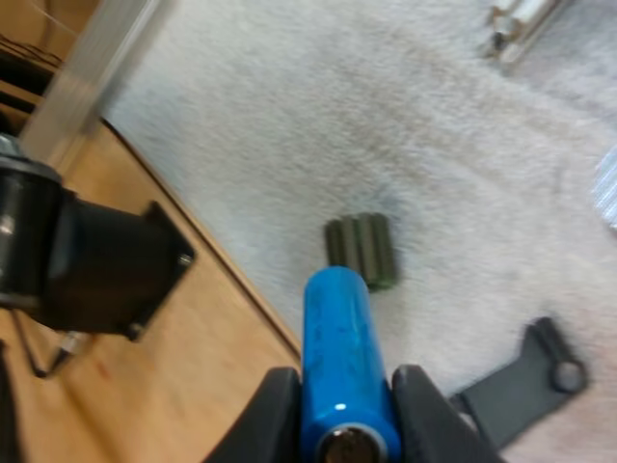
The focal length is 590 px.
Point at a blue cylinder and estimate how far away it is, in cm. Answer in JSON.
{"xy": [345, 390], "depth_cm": 9.5}
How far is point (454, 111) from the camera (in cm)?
35.6
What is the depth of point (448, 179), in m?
0.349
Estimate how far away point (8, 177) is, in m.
0.365
